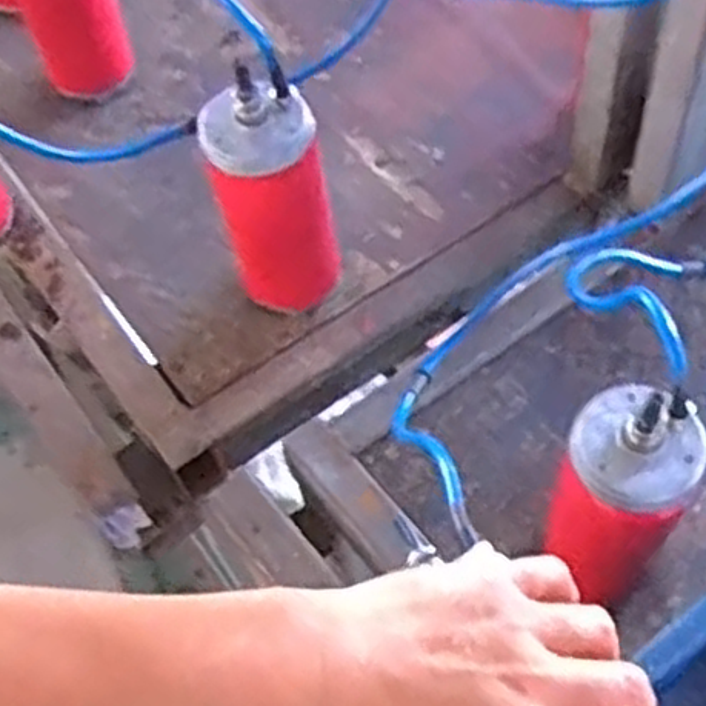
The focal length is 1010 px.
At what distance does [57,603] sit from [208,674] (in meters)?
0.062

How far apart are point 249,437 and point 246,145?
0.227 meters

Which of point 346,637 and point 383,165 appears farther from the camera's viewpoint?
point 383,165

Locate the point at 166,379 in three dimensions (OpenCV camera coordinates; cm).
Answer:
(-14.1, 2.2, 78.7)

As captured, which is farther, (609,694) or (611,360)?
(611,360)

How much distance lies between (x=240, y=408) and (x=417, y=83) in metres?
0.339

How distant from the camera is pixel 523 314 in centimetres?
78.5

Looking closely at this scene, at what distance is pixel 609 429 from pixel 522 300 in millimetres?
250

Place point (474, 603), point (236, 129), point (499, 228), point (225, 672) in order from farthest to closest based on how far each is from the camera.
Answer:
point (499, 228) → point (236, 129) → point (474, 603) → point (225, 672)

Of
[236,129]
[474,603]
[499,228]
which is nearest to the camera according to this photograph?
[474,603]

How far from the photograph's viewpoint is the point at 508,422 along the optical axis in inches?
29.77

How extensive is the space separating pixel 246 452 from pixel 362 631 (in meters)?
0.401

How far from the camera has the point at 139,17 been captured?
0.995 m

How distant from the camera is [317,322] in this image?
820 mm

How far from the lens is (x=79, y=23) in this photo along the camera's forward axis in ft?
2.904

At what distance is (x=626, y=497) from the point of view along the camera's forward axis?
1.772ft

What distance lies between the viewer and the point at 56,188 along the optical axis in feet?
3.027

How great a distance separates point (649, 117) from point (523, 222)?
137 mm

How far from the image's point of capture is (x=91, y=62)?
0.915 meters

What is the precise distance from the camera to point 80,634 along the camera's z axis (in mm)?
368

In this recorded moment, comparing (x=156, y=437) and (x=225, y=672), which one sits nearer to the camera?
(x=225, y=672)

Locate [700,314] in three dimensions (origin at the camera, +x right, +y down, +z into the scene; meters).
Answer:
(0.266, -0.028, 0.766)

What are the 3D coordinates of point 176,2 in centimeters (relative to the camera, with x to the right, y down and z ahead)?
(-16.1, -31.8, 99.9)
